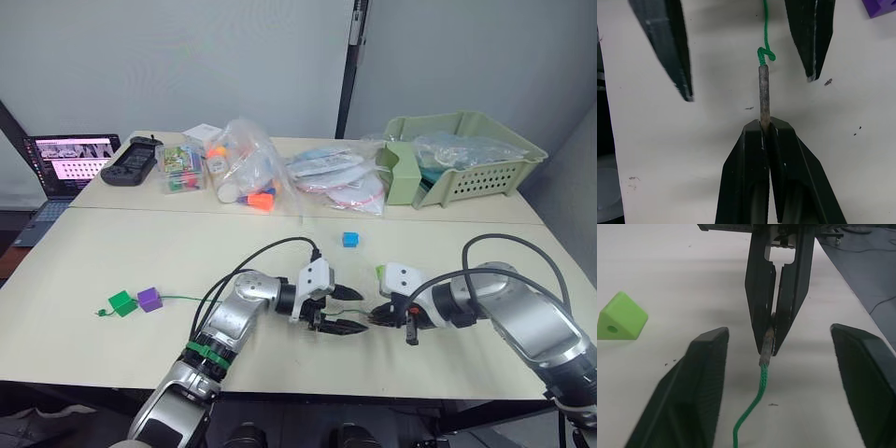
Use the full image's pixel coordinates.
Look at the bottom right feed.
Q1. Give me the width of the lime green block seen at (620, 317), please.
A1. 1.3 in

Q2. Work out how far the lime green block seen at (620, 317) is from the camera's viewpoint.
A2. 6.6 in

